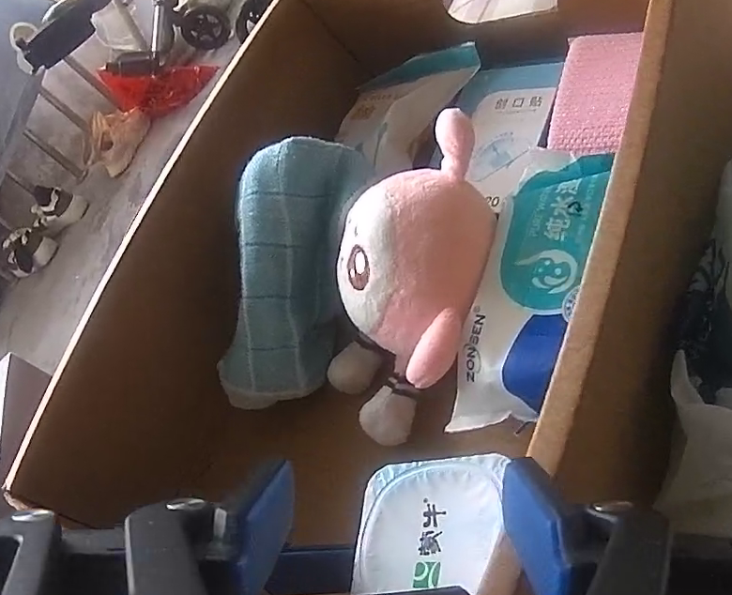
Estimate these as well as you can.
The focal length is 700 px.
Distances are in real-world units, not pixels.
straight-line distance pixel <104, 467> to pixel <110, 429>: 0.024 m.
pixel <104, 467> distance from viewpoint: 0.388 m.
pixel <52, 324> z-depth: 2.137 m.
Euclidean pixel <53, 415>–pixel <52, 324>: 1.959 m.
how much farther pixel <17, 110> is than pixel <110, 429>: 2.062 m.
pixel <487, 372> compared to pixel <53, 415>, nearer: Pixel <487, 372>.
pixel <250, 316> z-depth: 0.394 m.
